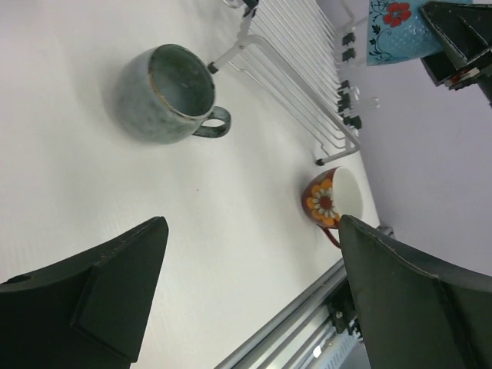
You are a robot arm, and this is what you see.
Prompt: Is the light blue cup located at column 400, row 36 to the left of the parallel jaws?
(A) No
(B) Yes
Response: A

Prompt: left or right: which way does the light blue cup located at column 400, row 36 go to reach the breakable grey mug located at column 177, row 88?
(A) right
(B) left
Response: B

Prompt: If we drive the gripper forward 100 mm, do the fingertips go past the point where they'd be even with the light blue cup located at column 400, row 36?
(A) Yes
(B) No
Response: B

